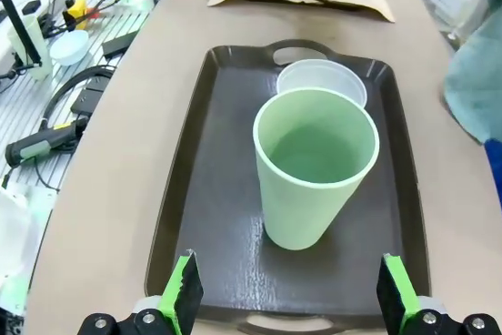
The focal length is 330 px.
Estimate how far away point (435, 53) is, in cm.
56.7
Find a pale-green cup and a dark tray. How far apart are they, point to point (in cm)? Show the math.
Pale-green cup: pixel (316, 138), depth ≈ 28.1 cm
Dark tray: pixel (249, 275), depth ≈ 32.4 cm
Difference in the image plane ≈ 14.8 cm
Depth difference = 32.4 - 28.1 = 4.3 cm
Straight-line distance = √(difference in the image plane² + depth difference²) = √(14.8² + 4.3²) = 15.4 cm
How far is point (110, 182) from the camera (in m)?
0.373
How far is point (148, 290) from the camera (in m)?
0.283
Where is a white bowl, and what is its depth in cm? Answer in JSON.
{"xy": [67, 51], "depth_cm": 65.0}
